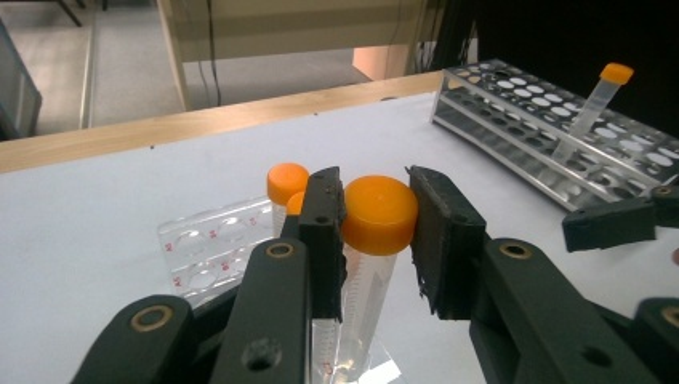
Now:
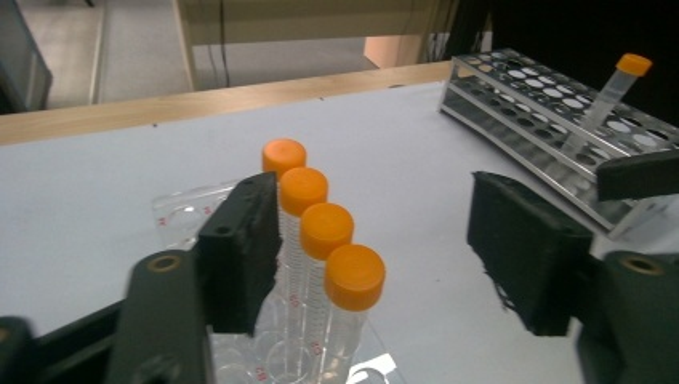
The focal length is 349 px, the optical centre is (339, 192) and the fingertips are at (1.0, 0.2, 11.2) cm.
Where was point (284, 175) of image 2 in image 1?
[290, 199]
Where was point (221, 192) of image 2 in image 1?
[224, 216]
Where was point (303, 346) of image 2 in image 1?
[315, 364]
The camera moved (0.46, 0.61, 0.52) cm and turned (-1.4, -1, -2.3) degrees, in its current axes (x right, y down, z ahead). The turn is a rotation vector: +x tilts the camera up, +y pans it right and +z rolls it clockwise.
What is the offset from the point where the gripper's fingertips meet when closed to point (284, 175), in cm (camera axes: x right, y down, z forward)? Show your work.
Same point in image 1: (290, 199)
Lens distortion: small
Corrected for the turn = (290, 199) rotated by (1.4, 1, 2.3) degrees = (296, 189)
Disparity in y = 189 - 175 = 14 px
Pixels from centre = 189 - 192 = -3 px
Depth = (focal length * move down - pixels from centre * move ahead) / disparity = (349 * 0.61 - (-3) * 0.52) / 14 = (212.89 - (-1.56)) / 14 = 214.45 / 14 = 15.3 cm
Right of the camera = (x - centre x) * depth / focal length = (284 - 339) * 15.3 / 349 = -2.4 cm
Down from the camera = (y - centre y) * depth / focal length = (175 - 192) * 15.3 / 349 = -0.7 cm
Offset = (right, down, depth) - fingertips = (-2.4, -0.7, 15.3) - (1.0, 0.2, 11.2) = (-3.4, -0.9, 4.1) cm
Between the fingers? no
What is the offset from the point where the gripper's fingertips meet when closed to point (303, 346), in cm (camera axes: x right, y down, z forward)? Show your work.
Same point in image 1: (315, 364)
Lens distortion: small
Corrected for the turn = (315, 364) rotated by (1.4, 1, 2.3) degrees = (315, 352)
Disparity in x = 315 - 303 = 12 px
Pixels from centre = 315 - 339 = -24 px
Depth = (focal length * move right - pixels from centre * move ahead) / disparity = (349 * 0.46 - (-24) * 0.52) / 12 = (160.54 - (-12.48)) / 12 = 173.02 / 12 = 14.4 cm
Right of the camera = (x - centre x) * depth / focal length = (303 - 339) * 14.4 / 349 = -1.5 cm
Down from the camera = (y - centre y) * depth / focal length = (346 - 192) * 14.4 / 349 = 6.4 cm
Offset = (right, down, depth) - fingertips = (-1.5, 6.4, 14.4) - (1.0, 0.2, 11.2) = (-2.5, 6.2, 3.2) cm
Between the fingers? no
